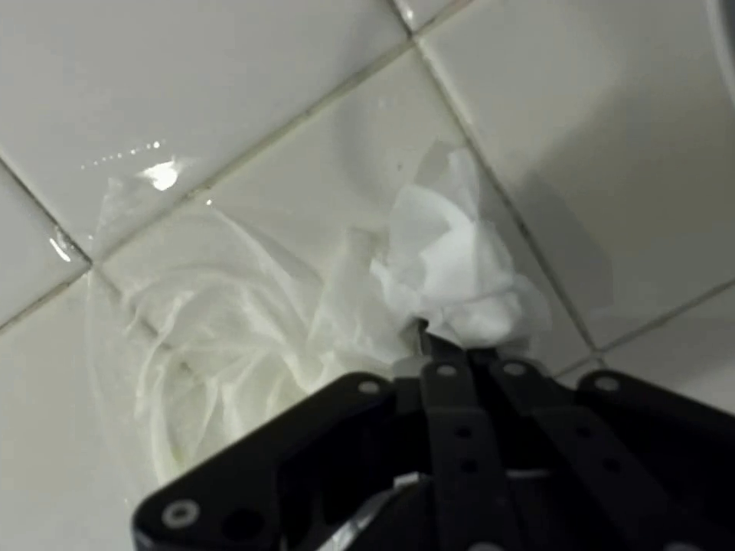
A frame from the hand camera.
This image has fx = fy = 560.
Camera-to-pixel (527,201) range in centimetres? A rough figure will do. 16 centimetres
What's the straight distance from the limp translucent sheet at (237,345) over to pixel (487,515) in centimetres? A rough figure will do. 12 centimetres
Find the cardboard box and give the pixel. I can't spot any cardboard box.
